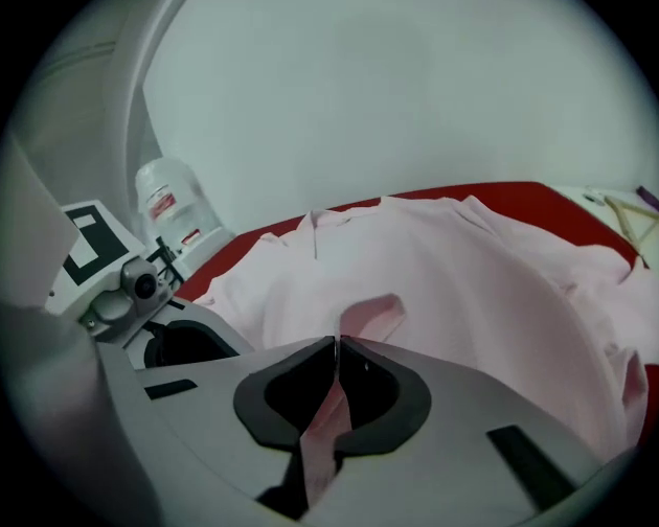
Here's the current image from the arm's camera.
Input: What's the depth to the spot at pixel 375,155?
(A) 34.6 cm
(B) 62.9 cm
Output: (A) 34.6 cm
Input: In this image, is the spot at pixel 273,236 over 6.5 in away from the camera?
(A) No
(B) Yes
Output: (B) Yes
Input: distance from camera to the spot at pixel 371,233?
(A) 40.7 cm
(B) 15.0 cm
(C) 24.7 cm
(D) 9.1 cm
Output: (C) 24.7 cm
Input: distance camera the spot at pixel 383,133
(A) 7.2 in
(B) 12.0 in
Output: (B) 12.0 in
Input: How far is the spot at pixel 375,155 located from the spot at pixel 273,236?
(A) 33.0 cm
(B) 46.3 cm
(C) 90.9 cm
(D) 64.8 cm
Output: (A) 33.0 cm
